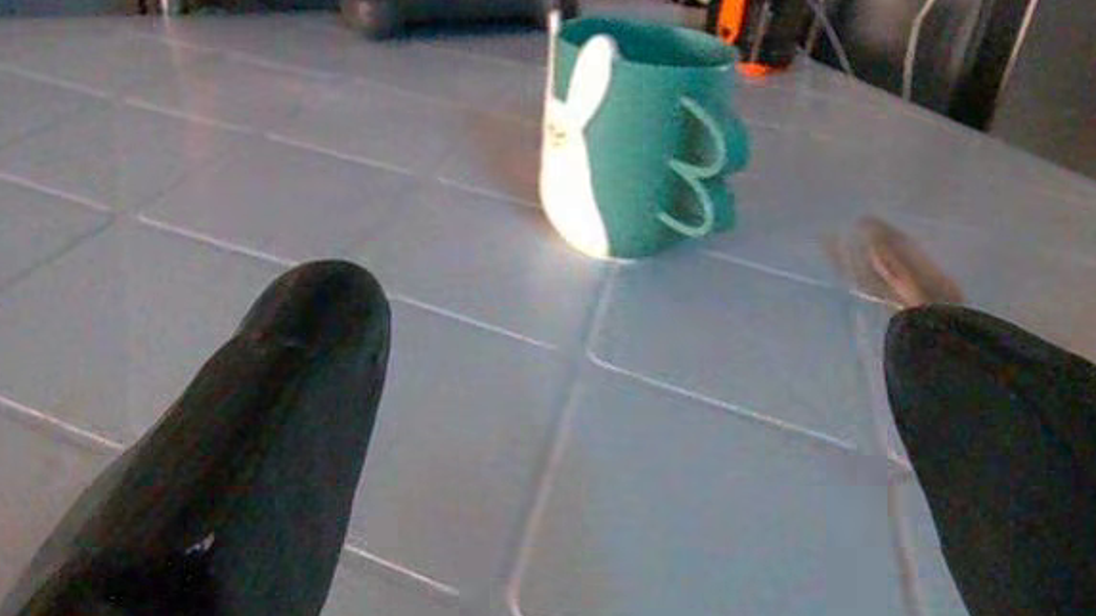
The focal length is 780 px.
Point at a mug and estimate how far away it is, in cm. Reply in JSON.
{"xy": [643, 129], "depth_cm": 30.4}
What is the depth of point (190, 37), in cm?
57.4
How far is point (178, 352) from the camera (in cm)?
26.1
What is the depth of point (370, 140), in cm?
43.8
